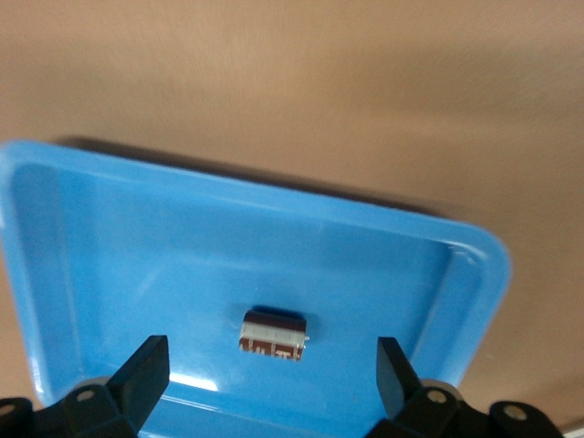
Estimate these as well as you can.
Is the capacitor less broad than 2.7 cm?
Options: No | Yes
No
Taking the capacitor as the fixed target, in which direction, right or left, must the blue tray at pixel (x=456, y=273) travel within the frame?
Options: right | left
left
